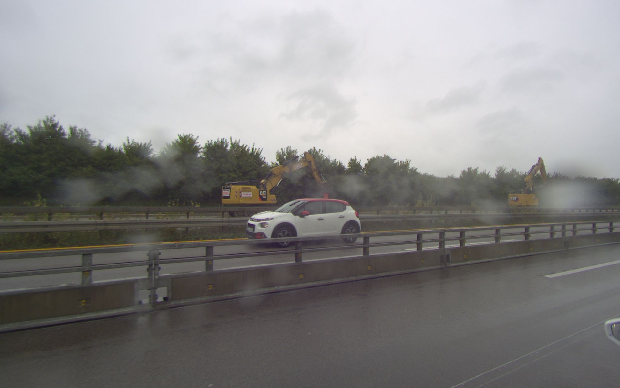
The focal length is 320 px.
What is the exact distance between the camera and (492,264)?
8.39 metres

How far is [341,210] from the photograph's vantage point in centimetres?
1102

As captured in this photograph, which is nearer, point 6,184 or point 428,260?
point 428,260

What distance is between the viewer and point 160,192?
34.3m

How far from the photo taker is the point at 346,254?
10.9 m

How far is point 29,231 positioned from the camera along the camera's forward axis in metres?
9.65

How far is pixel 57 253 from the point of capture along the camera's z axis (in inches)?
314

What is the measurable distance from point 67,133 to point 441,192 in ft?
170

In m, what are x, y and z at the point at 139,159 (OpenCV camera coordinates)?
(-18.10, -3.70, 33.30)

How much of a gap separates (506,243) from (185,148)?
109 ft

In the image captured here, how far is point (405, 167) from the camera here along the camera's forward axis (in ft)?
169

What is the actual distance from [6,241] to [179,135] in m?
28.8

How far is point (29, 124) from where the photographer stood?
2893 centimetres

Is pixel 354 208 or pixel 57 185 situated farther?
pixel 57 185

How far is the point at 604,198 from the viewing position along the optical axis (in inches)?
432

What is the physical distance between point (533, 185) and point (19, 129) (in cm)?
6503

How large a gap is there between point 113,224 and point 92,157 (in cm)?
2567

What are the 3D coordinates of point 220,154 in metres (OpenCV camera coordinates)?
(-10.88, -4.78, 37.79)

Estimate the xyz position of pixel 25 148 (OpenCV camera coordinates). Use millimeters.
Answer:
(-25749, -4132, 28582)

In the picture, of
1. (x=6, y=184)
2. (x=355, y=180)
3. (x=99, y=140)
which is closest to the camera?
(x=6, y=184)

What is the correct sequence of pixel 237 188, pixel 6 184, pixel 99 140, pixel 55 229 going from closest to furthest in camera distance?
pixel 55 229, pixel 237 188, pixel 6 184, pixel 99 140

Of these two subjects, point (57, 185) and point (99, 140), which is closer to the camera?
point (57, 185)

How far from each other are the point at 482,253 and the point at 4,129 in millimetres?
39622
